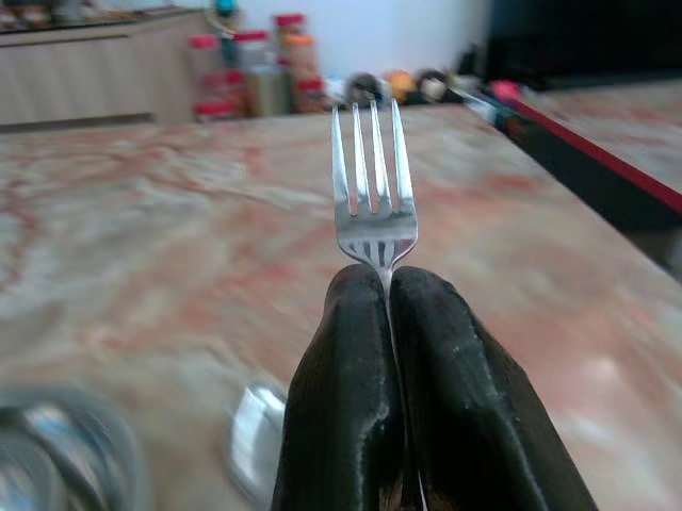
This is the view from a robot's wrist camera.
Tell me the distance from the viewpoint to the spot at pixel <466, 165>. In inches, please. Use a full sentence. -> Looking through the camera, the spot at pixel <466, 165> is about 21 in away.
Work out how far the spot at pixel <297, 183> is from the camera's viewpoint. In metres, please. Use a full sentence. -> Measured from the camera, the spot at pixel <297, 183> is 0.52 m away.
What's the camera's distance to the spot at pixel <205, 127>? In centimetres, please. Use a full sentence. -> Along the camera's viewing axis, the spot at pixel <205, 127> is 79 cm out.
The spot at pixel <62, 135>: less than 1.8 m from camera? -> yep
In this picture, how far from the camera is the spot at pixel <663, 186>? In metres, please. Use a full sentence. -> From the viewpoint of this photo, the spot at pixel <663, 186> is 0.46 m away.
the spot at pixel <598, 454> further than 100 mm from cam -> yep
